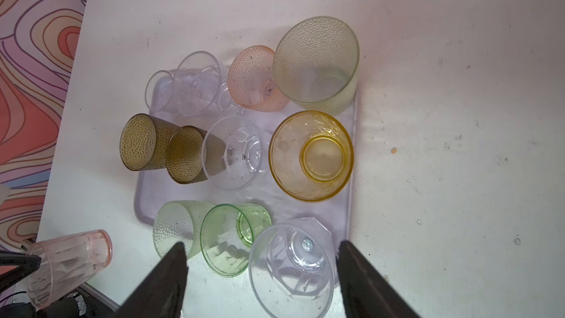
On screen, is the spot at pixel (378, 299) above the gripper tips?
no

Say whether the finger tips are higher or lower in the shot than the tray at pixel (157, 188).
lower

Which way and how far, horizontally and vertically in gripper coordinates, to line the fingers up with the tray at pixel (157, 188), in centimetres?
left 18.6, down 19.9

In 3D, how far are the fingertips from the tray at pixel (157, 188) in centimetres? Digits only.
38.1

